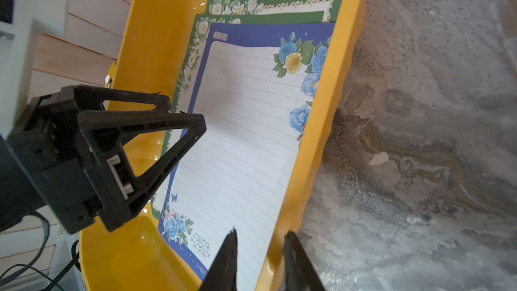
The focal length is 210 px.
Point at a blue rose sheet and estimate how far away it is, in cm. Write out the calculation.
Position in the image: (262, 63)
Opposite edges: (201, 278), (273, 25)
Size in the image = √((273 − 201)² + (278 − 25)²) = 263 px
Physical size ≈ 24.6 cm
Distance = focal length × physical size / size in the image = 210 × 24.6 / 263 = 19.6 cm
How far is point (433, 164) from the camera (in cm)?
12.3
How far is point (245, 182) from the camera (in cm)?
19.1
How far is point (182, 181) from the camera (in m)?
0.243
